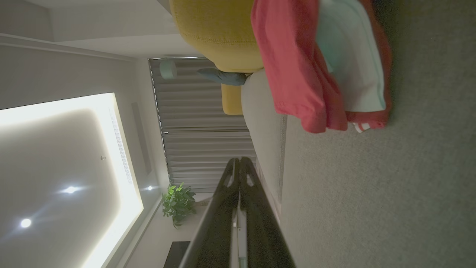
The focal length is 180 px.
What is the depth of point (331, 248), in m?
0.225
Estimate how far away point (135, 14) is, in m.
1.570
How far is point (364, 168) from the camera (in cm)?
16.8
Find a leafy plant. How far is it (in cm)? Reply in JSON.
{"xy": [179, 203], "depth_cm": 357.9}
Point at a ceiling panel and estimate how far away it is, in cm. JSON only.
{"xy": [67, 178], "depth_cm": 212.9}
